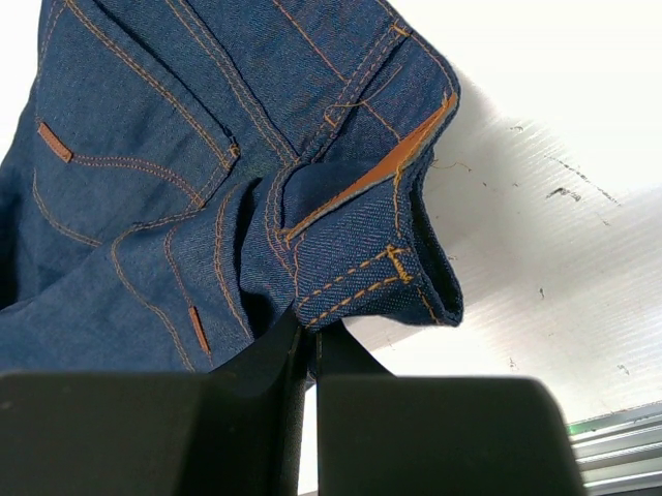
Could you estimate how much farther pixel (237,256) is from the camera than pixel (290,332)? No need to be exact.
0.11m
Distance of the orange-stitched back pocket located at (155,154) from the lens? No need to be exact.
0.28m
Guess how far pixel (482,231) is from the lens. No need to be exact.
0.22m
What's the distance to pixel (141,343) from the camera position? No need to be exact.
0.32m
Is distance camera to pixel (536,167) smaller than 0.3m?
Yes
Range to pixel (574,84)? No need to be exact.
0.18m
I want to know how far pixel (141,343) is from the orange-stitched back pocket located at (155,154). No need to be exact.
0.15m
